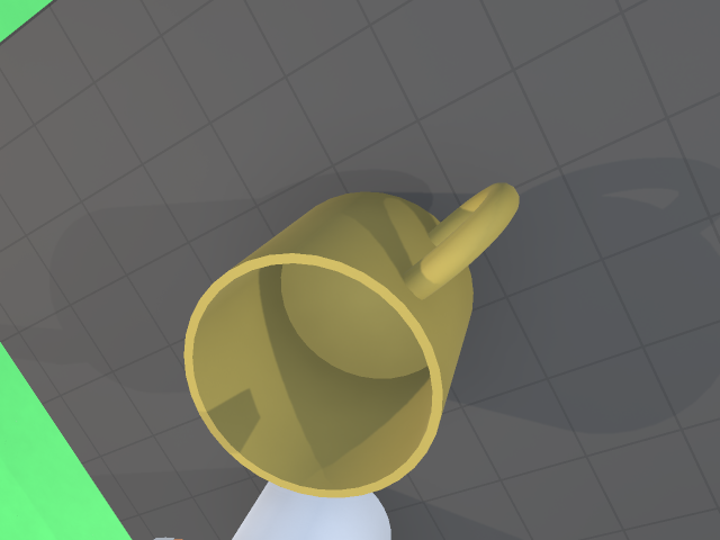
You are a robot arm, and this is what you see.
> Work out how far the mug seen at (335, 344) is from the camera's viewpoint. Report lengths in cm. Just the number.
28.2
> Depth of pixel (262, 388) from the viewer, in cm? Just the number.
24.7
> camera to pixel (60, 83) distance pls
Report lengths in cm. Just the number.
28.1
> Where along the depth axis is pixel (65, 260), counting from the camera, in cm? Just the number.
31.0
> So is pixel (711, 351) further from the camera than 11 centimeters, would you say?
yes
